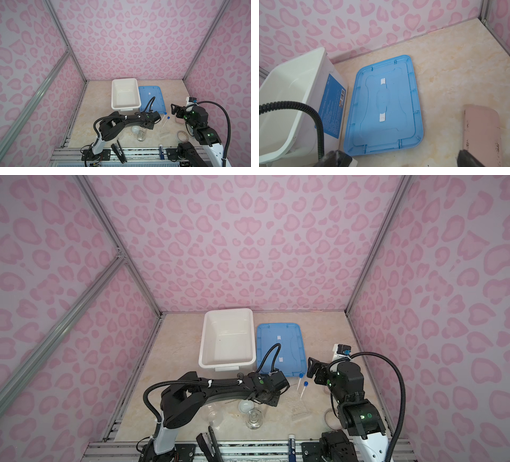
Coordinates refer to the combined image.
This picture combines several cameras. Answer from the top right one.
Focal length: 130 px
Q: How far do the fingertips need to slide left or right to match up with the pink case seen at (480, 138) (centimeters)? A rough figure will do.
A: Right 18 centimeters
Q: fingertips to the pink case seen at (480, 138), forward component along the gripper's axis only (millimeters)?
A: 128 millimeters
